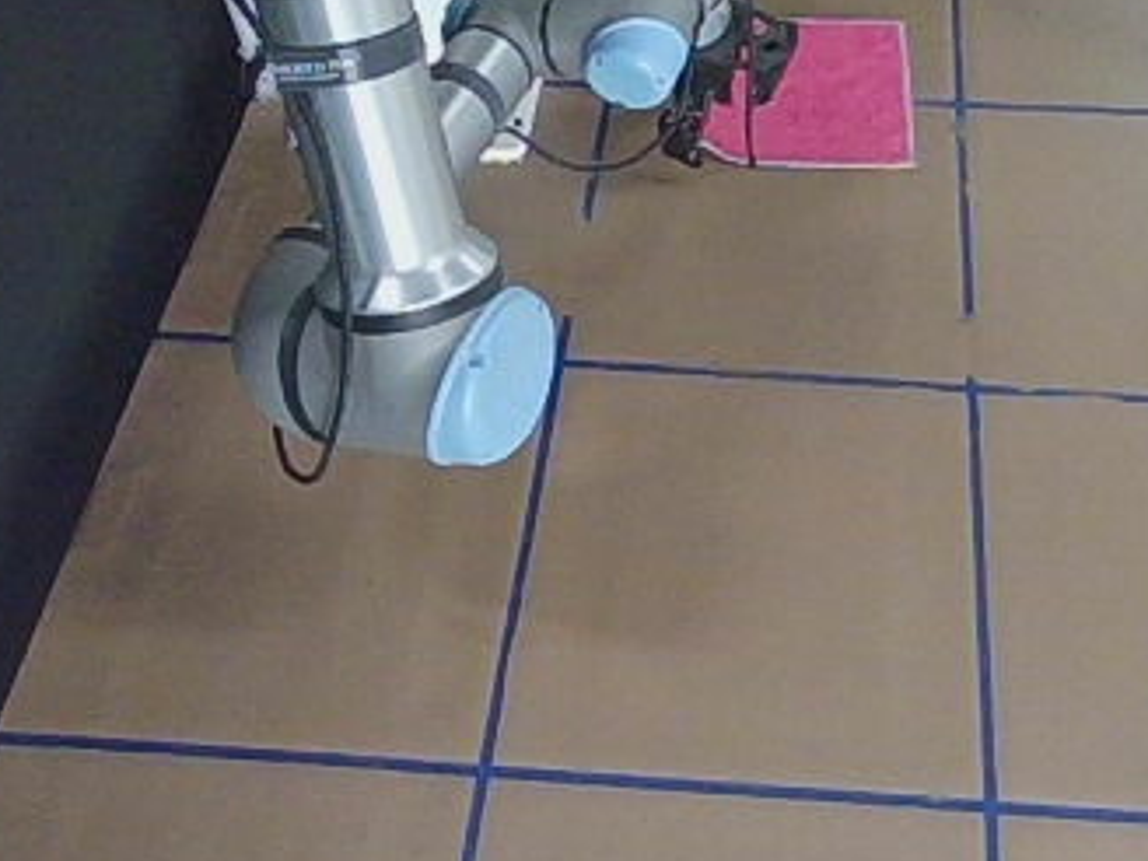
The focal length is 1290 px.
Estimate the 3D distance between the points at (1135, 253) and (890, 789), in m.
0.640
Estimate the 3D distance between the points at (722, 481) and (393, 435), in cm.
41.4
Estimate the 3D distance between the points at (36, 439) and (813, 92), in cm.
88.7
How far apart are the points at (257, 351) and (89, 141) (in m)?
0.588
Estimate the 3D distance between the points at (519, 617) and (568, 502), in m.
0.119
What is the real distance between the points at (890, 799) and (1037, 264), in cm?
59.1
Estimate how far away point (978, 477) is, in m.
1.185
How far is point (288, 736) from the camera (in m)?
1.041
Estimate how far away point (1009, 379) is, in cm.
125.0
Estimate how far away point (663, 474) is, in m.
1.185
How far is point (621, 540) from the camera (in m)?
1.148
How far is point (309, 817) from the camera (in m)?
1.003
